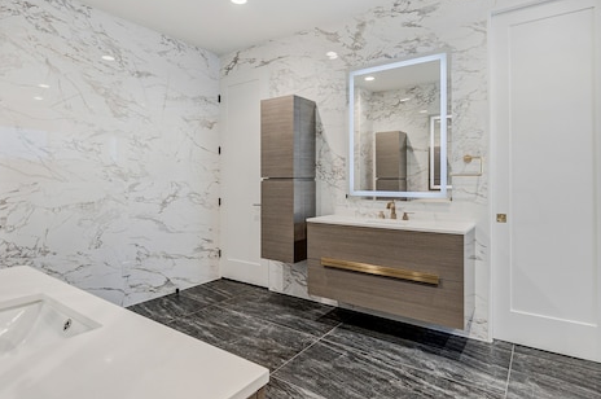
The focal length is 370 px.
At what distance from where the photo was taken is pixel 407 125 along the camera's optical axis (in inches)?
125

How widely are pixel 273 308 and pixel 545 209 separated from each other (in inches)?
95.5

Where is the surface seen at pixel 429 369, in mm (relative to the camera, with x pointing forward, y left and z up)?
(2527, -853, -1123)

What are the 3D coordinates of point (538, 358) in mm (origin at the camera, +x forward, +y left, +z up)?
(2670, -1655, -1097)

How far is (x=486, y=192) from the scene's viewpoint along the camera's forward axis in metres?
2.86

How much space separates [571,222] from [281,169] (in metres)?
2.31

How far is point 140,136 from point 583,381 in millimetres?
4029

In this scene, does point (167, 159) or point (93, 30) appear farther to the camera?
point (167, 159)

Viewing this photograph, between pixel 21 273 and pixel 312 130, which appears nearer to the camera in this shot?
pixel 21 273

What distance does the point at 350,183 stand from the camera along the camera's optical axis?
351 cm

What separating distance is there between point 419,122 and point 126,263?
3.05m

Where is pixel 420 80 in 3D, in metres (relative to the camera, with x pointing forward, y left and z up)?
(3.08, -1.02, 1.02)

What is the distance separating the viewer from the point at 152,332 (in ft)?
3.52

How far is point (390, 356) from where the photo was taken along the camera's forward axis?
2.69 m

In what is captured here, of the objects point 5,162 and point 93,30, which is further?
point 93,30

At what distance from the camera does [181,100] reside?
13.2 ft

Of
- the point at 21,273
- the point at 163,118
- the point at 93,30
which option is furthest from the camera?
the point at 163,118

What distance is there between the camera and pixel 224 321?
328cm

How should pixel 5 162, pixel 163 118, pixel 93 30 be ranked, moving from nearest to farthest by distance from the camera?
pixel 5 162, pixel 93 30, pixel 163 118

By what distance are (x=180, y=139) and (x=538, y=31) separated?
3437mm

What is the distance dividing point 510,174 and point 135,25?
3.70 m

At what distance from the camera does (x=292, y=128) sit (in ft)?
11.3

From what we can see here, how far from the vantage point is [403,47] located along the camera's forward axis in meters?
3.15
